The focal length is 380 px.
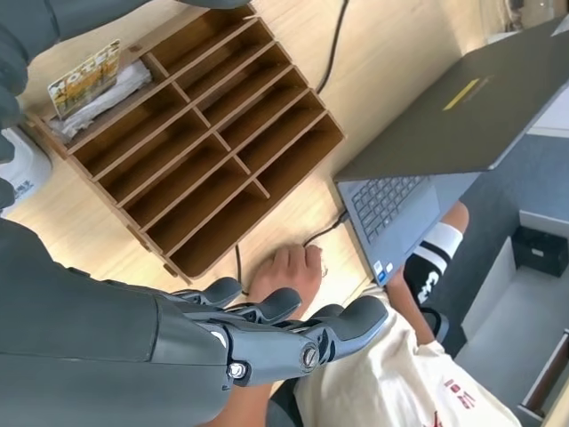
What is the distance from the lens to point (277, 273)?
521 mm

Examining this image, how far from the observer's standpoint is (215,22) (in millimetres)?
368

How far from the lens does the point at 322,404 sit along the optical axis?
0.758 metres

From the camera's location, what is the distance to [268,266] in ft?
1.761

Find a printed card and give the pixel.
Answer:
[84, 79]

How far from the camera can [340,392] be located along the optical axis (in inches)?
29.59

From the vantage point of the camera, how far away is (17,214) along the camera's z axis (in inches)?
13.16

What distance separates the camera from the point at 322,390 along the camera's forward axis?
2.537 feet
